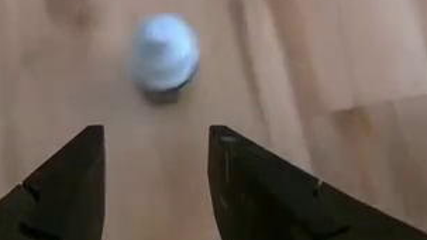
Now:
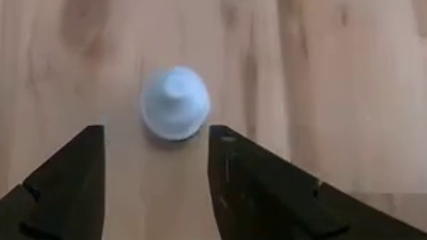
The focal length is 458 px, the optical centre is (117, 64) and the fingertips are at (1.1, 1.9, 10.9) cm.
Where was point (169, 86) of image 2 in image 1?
[153, 30]
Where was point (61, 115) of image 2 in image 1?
[60, 88]
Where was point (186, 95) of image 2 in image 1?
[172, 38]
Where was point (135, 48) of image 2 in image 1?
[122, 10]
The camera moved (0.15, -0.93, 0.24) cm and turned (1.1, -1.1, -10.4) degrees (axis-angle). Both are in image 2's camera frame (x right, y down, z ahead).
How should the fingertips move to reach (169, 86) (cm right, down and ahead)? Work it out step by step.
Match in image 1: (153, 30)
Lens distortion: small
Corrected for the turn = (153, 30) rotated by (-1.1, 1.1, 10.4) degrees = (167, 47)
Parallax in y = 47 - 86 = -39 px
Pixels from centre = 47 - 64 = -17 px
Depth = (focal length × move down - pixels from centre × move ahead) / parallax = (458 × (-0.93) - (-17) × 0.24) / (-39) = (-425.94 - (-4.08)) / (-39) = -421.86 / (-39) = 10.8 cm
Right of the camera = (x - centre x) × depth / focal length = (169 - 117) × 10.8 / 458 = 1.2 cm
Down from the camera = (y - centre y) × depth / focal length = (86 - 64) × 10.8 / 458 = 0.5 cm
Offset = (right, down, depth) - fingertips = (1.2, 0.5, 10.8) - (1.1, 1.9, 10.9) = (0.1, -1.4, -0.1) cm
Is that point where the fingertips would close? maybe
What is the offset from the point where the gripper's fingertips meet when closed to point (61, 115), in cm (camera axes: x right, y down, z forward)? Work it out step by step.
Match in image 1: (60, 88)
Lens distortion: small
Corrected for the turn = (60, 88) rotated by (-1.1, 1.1, 10.4) degrees = (65, 87)
Parallax in y = 87 - 115 = -28 px
Pixels from centre = 87 - 64 = 23 px
Depth = (focal length × move down - pixels from centre × move ahead) / parallax = (458 × (-0.93) - 23 × 0.24) / (-28) = (-425.94 - 5.52) / (-28) = -431.46 / (-28) = 15.4 cm
Right of the camera = (x - centre x) × depth / focal length = (61 - 117) × 15.4 / 458 = -1.9 cm
Down from the camera = (y - centre y) × depth / focal length = (115 - 64) × 15.4 / 458 = 1.7 cm
Offset = (right, down, depth) - fingertips = (-1.9, 1.7, 15.4) - (1.1, 1.9, 10.9) = (-3.0, -0.2, 4.5) cm
Is that point where the fingertips would close? no
